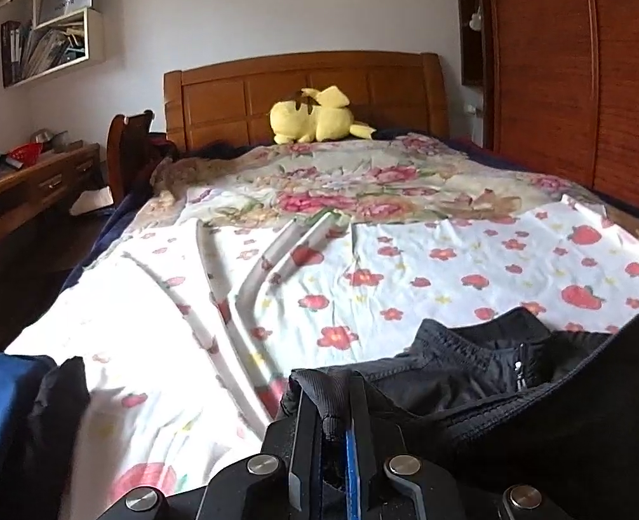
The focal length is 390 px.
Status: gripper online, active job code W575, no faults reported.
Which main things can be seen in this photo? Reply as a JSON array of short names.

["bed", "plush toy", "patterned bedding", "black garment", "wardrobe", "desk", "wall shelf", "gripper"]

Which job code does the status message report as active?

W575

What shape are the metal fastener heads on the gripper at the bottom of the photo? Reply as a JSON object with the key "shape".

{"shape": "round"}

Tell me if the yellow plush toy near 312,115 is farther away than the floral blanket near 366,180.

Yes.

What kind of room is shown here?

A bedroom

is the camera less than 0.4 feet away from the surface at 436,496

Yes.

